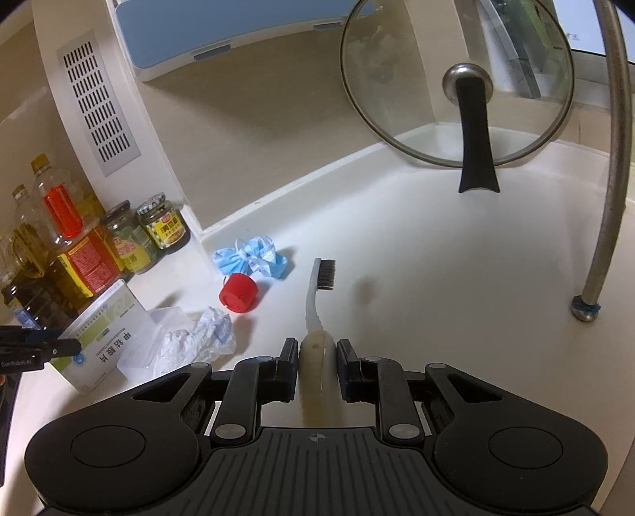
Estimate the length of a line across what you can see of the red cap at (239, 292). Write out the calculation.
Real span ≈ 3.4 cm
Opposite edges: (224, 284), (253, 301)
Apparent span = √((253 - 224)² + (301 - 284)²) = 34 px
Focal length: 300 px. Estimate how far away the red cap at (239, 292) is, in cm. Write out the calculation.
Distance from the camera = focal length · real span / apparent span = 300 · 3.4 / 34 = 30.0 cm
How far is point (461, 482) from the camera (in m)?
0.04
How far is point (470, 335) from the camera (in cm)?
19.7
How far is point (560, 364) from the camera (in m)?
0.15
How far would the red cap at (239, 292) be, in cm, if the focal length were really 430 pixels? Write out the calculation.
Distance from the camera = focal length · real span / apparent span = 430 · 3.4 / 34 = 43.0 cm
